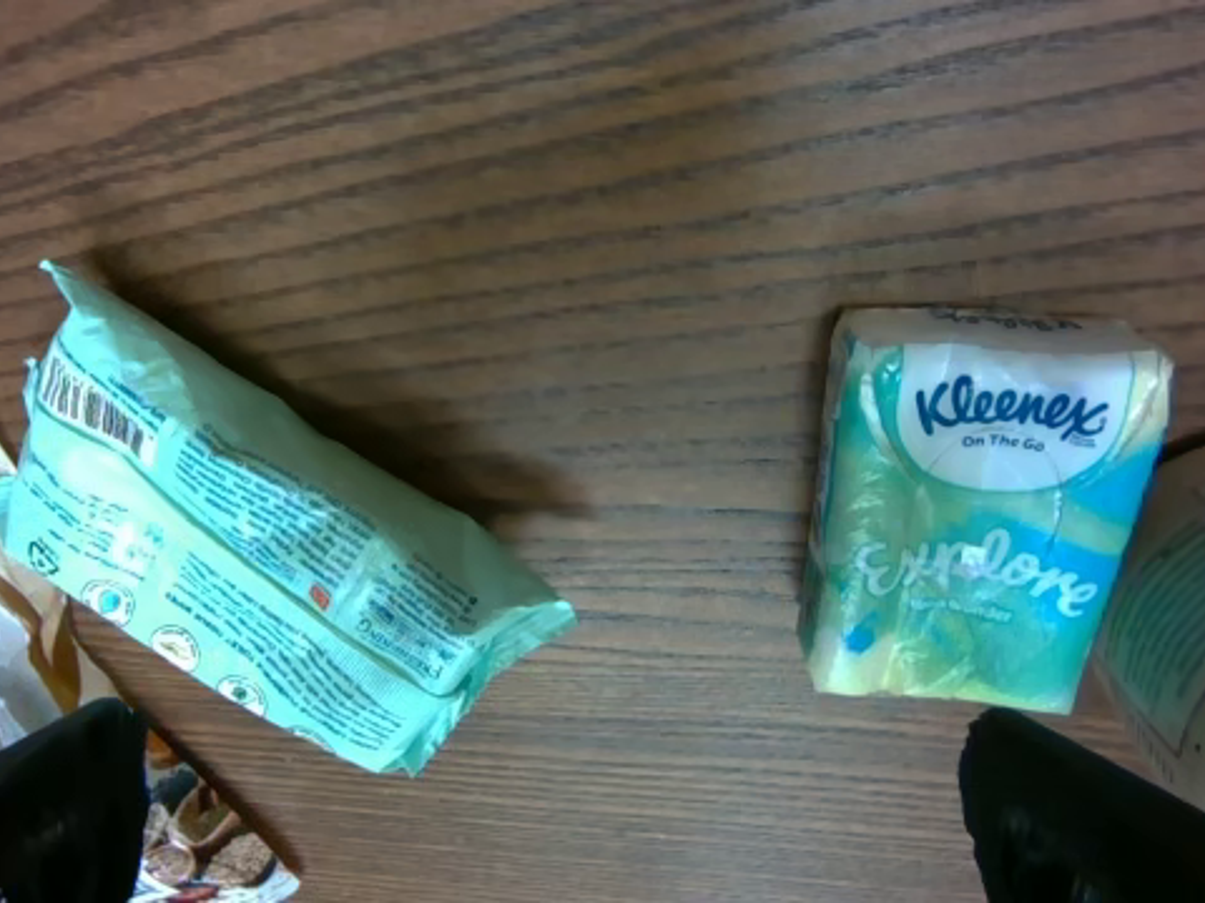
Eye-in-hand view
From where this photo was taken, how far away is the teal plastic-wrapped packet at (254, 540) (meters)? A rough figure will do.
I'd say 0.17 m.
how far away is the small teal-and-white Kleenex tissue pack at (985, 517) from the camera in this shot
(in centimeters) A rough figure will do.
14 cm.
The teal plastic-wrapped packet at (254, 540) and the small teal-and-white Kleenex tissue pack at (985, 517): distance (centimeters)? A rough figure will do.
The distance is about 14 cm.
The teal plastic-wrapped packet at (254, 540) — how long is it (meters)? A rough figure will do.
Maybe 0.11 m.
